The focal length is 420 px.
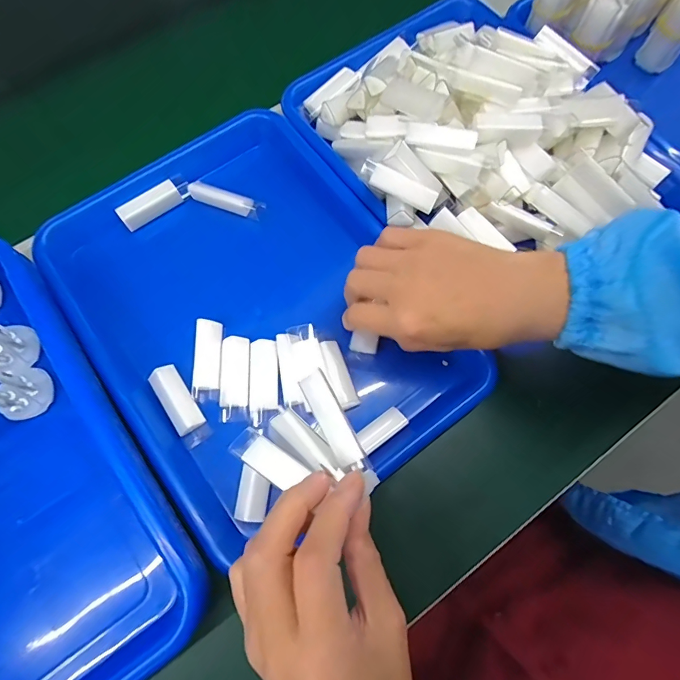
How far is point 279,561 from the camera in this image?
18.7 centimetres

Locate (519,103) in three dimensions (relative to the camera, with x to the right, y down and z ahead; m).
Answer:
(0.148, -0.195, 0.348)

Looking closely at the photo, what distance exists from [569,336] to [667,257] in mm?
66

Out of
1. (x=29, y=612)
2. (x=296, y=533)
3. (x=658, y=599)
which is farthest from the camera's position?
(x=29, y=612)

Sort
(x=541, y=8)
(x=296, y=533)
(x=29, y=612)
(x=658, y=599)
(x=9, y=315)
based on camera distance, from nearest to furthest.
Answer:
(x=296, y=533)
(x=658, y=599)
(x=29, y=612)
(x=9, y=315)
(x=541, y=8)

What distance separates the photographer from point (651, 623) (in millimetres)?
214

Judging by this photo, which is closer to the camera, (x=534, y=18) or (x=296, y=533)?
(x=296, y=533)

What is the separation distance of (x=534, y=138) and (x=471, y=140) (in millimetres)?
61

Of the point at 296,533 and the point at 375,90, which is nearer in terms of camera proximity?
the point at 296,533

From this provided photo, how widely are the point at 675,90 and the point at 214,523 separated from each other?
0.74 meters

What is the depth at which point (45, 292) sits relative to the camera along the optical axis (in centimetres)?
32.8

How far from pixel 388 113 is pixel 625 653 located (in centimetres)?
39.2

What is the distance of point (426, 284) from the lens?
0.27m

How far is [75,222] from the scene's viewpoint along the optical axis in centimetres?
35.6

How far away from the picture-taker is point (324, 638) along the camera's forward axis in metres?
0.17

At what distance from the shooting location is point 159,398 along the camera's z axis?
327mm

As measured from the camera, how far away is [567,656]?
0.736 feet

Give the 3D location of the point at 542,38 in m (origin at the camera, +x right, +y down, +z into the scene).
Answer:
(0.180, -0.268, 0.375)

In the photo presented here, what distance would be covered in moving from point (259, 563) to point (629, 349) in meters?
0.23

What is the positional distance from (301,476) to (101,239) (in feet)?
0.91

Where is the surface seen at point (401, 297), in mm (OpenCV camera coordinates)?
(40, -27, 275)

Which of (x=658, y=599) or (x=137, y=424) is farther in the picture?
(x=137, y=424)

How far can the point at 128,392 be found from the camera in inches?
12.57
